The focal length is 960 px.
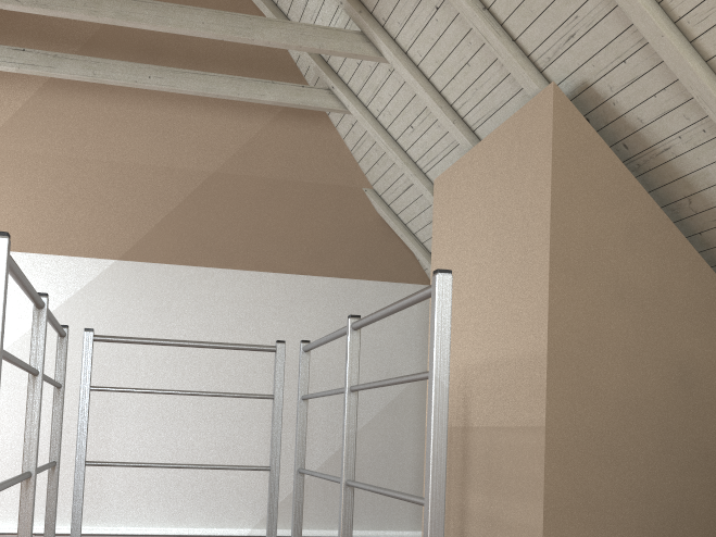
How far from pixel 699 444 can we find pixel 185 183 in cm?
269

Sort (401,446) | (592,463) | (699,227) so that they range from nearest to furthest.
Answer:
(592,463) < (699,227) < (401,446)

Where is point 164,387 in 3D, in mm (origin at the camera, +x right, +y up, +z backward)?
(-928, -573, -4587)

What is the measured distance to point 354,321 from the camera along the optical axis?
2.58 meters

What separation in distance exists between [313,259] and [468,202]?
4.89ft

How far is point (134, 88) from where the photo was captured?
4280 millimetres

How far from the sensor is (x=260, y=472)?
182 inches

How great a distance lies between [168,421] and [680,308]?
8.67ft

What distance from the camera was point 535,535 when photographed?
263cm

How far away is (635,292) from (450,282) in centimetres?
112

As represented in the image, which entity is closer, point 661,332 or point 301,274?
point 661,332

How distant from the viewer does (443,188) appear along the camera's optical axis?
12.4 ft

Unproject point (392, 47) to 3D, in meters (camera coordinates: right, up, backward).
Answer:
(0.13, 0.79, -3.50)

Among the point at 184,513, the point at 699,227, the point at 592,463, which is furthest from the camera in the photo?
the point at 184,513

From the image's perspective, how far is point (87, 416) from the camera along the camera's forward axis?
125 inches

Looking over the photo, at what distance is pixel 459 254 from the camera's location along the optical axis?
351 cm

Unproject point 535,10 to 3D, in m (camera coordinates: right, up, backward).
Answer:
(0.50, 0.73, -2.76)

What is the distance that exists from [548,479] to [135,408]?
2.50 m

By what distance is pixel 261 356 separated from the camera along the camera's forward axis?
4.71 m

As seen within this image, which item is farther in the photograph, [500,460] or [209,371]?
[209,371]

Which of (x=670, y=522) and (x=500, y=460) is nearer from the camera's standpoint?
(x=670, y=522)

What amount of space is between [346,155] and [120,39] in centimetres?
112

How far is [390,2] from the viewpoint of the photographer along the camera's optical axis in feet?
11.0
